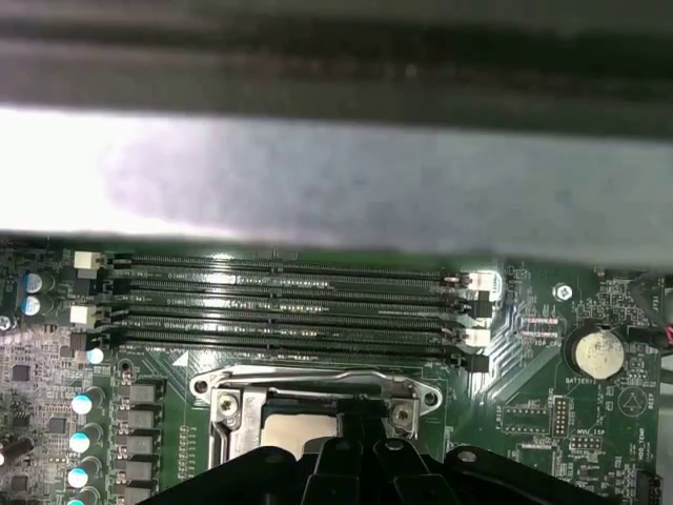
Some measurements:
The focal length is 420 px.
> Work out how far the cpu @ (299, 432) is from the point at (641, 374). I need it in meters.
about 0.146 meters
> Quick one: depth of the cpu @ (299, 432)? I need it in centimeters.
about 16.5 centimeters
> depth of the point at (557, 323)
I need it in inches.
about 6.9 inches
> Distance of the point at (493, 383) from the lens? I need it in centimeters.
about 17.4 centimeters
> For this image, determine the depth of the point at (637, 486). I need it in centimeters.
about 17.4 centimeters
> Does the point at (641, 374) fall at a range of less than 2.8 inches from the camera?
no
